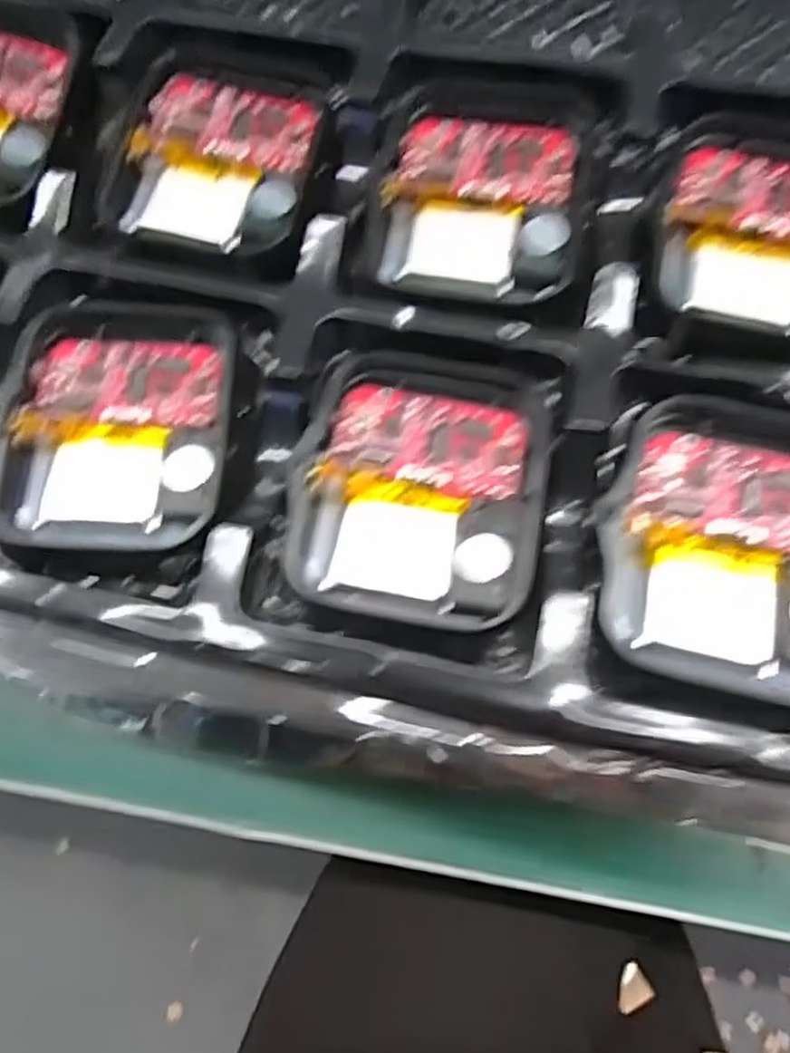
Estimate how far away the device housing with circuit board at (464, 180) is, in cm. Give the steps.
Edges: (369, 198), (589, 196)
Physical size ≈ 3.9 cm
Size in pixels = √((589 - 369)² + (198 - 196)²) = 220 px
Focal length ≈ 720 px
Depth = focal length × physical size / size in pixels = 720 × 3.9 / 220 = 12.8 cm
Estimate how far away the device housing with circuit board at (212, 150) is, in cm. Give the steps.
Edges: (102, 134), (326, 188)
Physical size ≈ 4.3 cm
Size in pixels = √((326 - 102)² + (188 - 134)²) = 230 px
Depth = focal length × physical size / size in pixels = 720 × 4.3 / 230 = 13.5 cm
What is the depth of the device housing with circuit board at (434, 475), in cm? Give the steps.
Edges: (417, 357), (417, 626)
Physical size ≈ 4.2 cm
Size in pixels = 626 - 357 = 269 px
Depth = focal length × physical size / size in pixels = 720 × 4.2 / 269 = 11.2 cm
